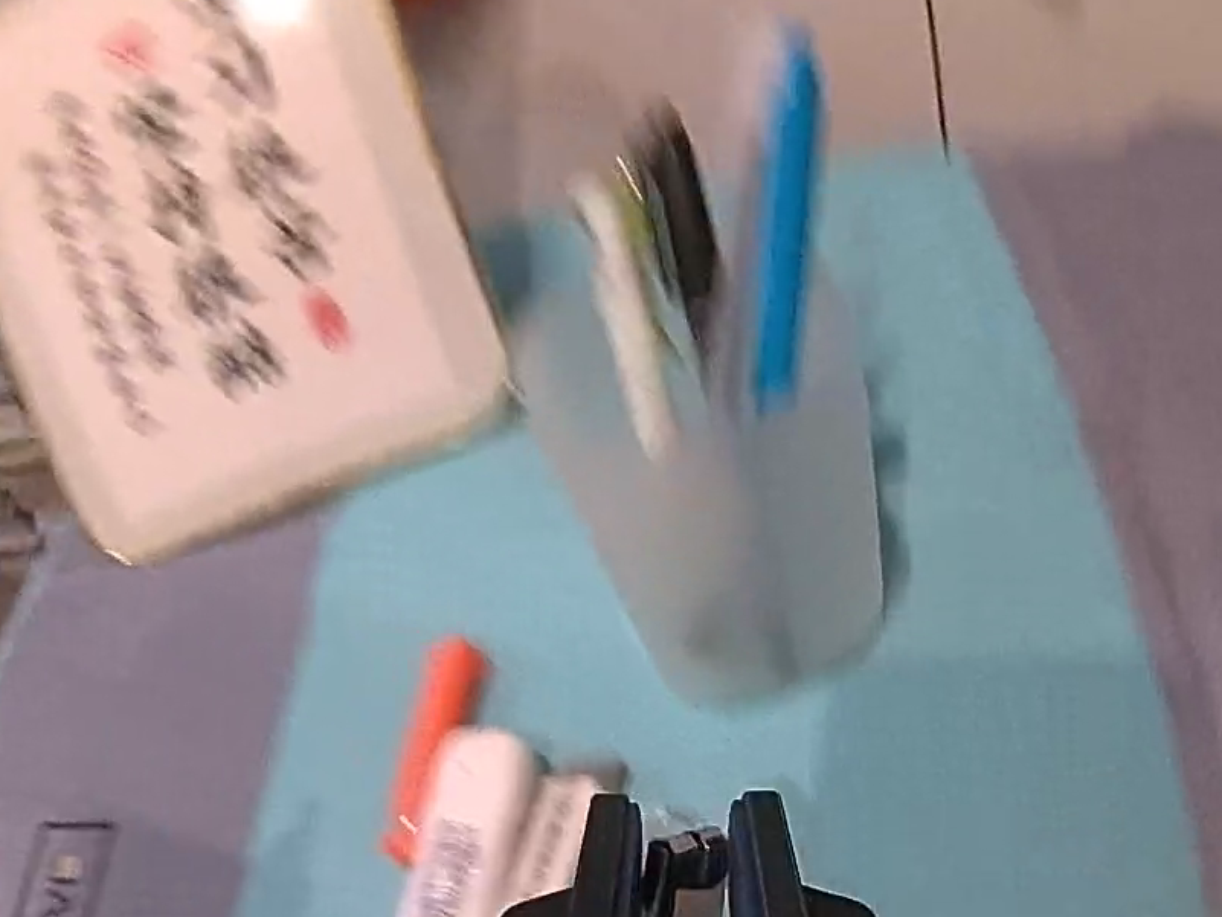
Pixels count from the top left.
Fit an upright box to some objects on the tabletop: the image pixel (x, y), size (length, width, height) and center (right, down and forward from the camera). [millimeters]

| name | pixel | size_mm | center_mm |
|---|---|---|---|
| translucent plastic pen cup | [743, 556] | [75, 50, 95] | [23, 14, 215] |

